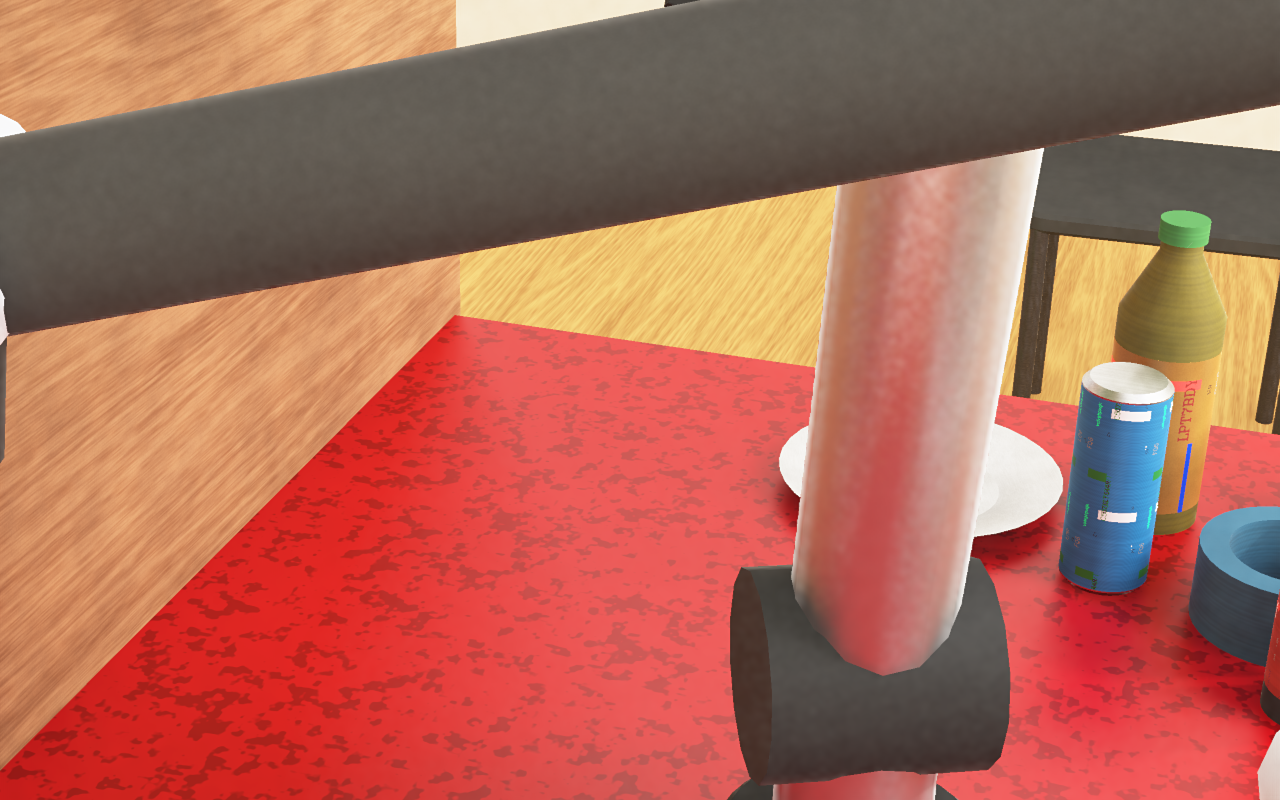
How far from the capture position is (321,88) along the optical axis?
0.621m

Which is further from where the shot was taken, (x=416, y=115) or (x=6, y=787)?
(x=6, y=787)

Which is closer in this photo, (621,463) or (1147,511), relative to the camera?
(1147,511)

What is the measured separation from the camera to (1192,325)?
1260 mm

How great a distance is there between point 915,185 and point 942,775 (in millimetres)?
428

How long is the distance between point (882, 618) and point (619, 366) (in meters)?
0.678

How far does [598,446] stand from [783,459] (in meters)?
0.131

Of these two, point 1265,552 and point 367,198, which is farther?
point 1265,552

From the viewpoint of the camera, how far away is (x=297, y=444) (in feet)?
4.472

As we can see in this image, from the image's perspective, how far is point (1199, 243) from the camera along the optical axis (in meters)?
1.256

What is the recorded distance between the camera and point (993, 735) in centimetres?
91.0

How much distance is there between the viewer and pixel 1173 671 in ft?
3.861

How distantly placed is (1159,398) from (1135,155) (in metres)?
2.131

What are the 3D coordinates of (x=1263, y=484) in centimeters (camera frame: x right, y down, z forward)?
(41.6, 5.6, 138.7)

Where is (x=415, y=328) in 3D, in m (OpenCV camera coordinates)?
(-0.166, -0.053, 1.536)

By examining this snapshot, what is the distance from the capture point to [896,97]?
0.591 meters

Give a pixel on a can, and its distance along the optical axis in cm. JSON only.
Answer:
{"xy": [1115, 477], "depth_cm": 121.3}

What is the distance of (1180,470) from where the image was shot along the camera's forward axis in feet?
4.272
